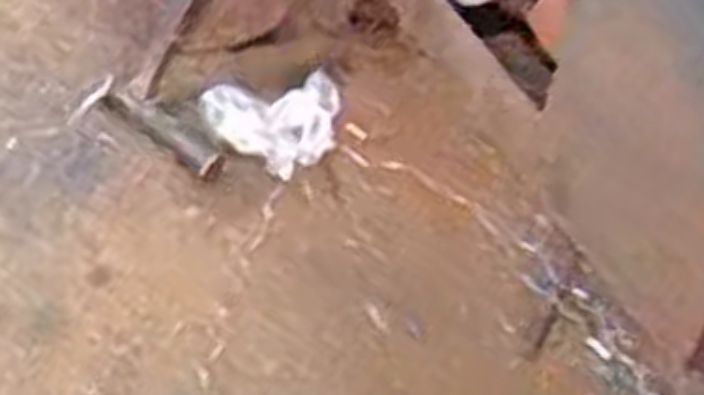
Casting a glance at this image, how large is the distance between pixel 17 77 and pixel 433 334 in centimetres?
50.4

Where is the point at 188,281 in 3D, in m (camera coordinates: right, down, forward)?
(-0.154, 0.079, 1.315)

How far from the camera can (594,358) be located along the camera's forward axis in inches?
51.28

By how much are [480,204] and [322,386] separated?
270 millimetres

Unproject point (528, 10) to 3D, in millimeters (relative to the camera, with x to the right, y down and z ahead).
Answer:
(183, -194, 1457)

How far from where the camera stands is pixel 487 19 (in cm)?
151.6

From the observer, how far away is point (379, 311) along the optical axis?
133.5cm

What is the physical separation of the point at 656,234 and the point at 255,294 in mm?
372

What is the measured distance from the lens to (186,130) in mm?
1417

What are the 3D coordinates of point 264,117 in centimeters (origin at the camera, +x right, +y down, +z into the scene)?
(-8.8, -8.1, 141.6)

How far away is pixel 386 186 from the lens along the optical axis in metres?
1.428

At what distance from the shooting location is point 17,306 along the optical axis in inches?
50.24

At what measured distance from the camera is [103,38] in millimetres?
1483

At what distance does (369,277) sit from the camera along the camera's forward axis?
1.359 metres

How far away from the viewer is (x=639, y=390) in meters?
1.285
